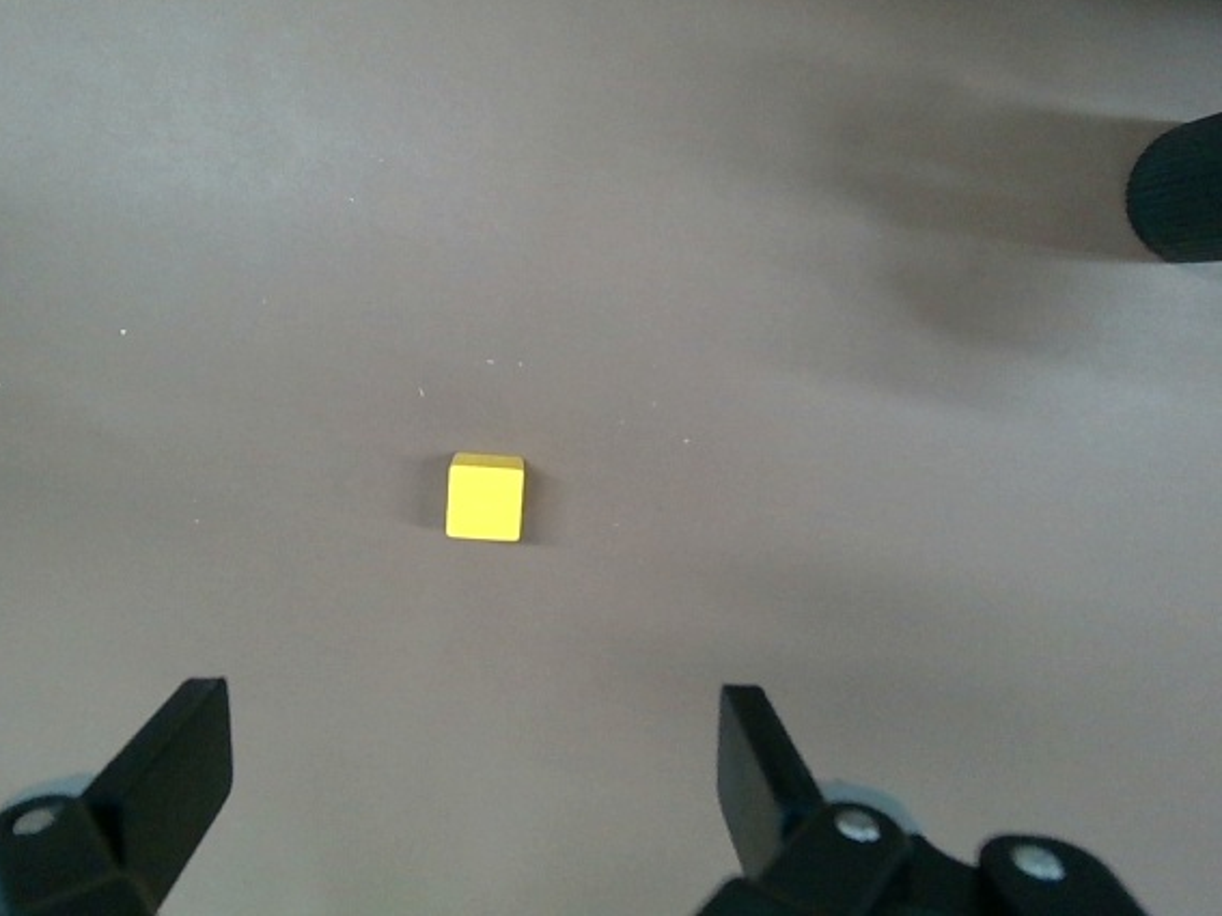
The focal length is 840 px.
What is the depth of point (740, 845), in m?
0.133
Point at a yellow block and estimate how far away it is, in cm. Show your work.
Position in the image: (485, 496)
Opposite edges: (482, 539), (487, 455)
Size in pixels = √((487 − 482)² + (539 − 455)²) = 84 px
True size ≈ 5.7 cm
Depth = focal length × true size ÷ size in pixels = 840 × 5.7 ÷ 84 = 57.0 cm
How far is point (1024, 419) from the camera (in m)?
0.593
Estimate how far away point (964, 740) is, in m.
0.622
